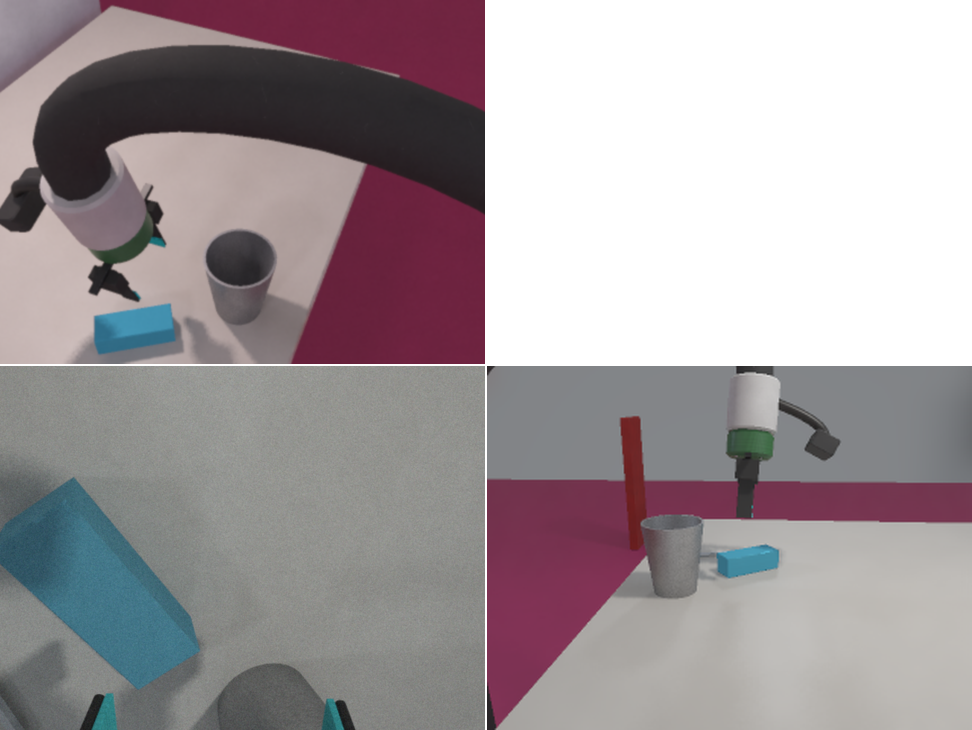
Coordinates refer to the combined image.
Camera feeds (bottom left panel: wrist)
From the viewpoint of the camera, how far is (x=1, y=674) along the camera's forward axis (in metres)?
0.194

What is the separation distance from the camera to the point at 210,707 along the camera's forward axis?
241mm

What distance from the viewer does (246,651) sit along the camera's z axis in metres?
0.229

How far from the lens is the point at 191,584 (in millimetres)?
201

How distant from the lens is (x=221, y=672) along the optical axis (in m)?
0.231

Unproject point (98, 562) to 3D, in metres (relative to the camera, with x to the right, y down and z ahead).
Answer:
(-0.054, 0.006, 0.152)

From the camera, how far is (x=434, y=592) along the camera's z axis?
248mm

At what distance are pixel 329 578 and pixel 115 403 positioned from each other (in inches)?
5.36

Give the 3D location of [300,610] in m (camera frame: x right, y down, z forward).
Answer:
(0.032, 0.035, 0.227)

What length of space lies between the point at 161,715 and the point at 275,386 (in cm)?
18.6

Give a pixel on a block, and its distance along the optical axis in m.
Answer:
[97,584], 0.155 m

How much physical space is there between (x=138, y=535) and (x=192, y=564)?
0.030 m

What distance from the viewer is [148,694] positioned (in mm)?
224

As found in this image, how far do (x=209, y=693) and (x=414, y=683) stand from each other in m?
0.145

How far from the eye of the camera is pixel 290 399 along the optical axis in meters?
0.176
